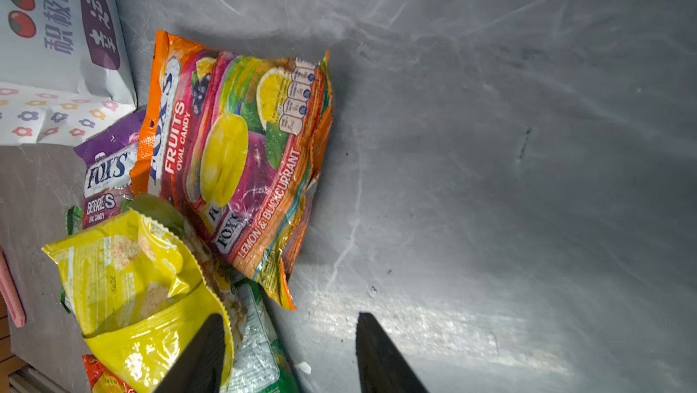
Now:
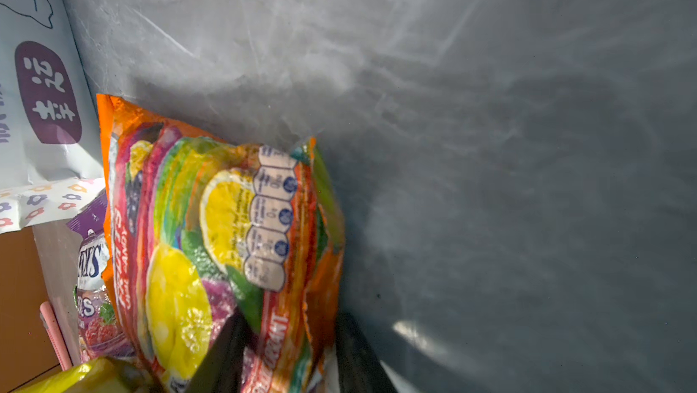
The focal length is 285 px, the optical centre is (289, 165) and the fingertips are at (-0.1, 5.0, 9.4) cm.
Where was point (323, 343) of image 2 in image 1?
[316, 170]
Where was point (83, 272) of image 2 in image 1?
[104, 177]
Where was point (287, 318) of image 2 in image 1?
[299, 152]
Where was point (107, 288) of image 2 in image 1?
[133, 183]
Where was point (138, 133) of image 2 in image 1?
[201, 54]
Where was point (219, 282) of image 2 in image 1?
[258, 135]
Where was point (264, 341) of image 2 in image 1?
[281, 171]
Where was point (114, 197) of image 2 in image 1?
[176, 95]
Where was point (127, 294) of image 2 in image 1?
[180, 160]
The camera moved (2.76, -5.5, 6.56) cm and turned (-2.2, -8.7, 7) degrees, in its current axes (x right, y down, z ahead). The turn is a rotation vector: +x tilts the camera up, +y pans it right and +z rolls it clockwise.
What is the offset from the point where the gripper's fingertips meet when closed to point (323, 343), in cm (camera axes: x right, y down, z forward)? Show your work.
In image 1: (316, 170)
Lens distortion: small
Without the rotation = (316, 170) rotated by (2.2, 8.7, -7) degrees = (360, 153)
Parallax in y = 153 − 343 = -190 px
Pixels from centre = 153 − 165 = -12 px
Depth = (focal length × move down − pixels from centre × move ahead) / parallax = (285 × (-5.5) − (-12) × 6.56) / (-190) = (-1567.5 − (-78.72)) / (-190) = -1488.78 / (-190) = 7.8 cm
Right of the camera ≈ 0.9 cm
Down from the camera ≈ 4.6 cm
From the fingertips = (right, down, depth) − fingertips = (0.9, 4.6, 7.8) − (-0.1, 5.0, 9.4) = (1.0, -0.4, -1.6) cm
If I closed now, would that point be between the fingertips? maybe
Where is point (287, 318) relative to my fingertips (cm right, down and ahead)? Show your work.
In image 1: (299, 152)
Lens distortion: small
Without the rotation = (299, 152) rotated by (2.2, 8.7, -7) degrees = (340, 137)
Parallax in y = 137 − 318 = -181 px
Pixels from centre = 137 − 165 = -28 px
Depth = (focal length × move down − pixels from centre × move ahead) / parallax = (285 × (-5.5) − (-28) × 6.56) / (-181) = (-1567.5 − (-183.68)) / (-181) = -1383.82 / (-181) = 7.6 cm
Right of the camera ≈ -0.1 cm
Down from the camera ≈ 3.9 cm
From the fingertips = (right, down, depth) − fingertips = (-0.1, 3.9, 7.6) − (-0.1, 5.0, 9.4) = (0.0, -1.1, -1.8) cm
If I closed now, would that point be between the fingertips? no
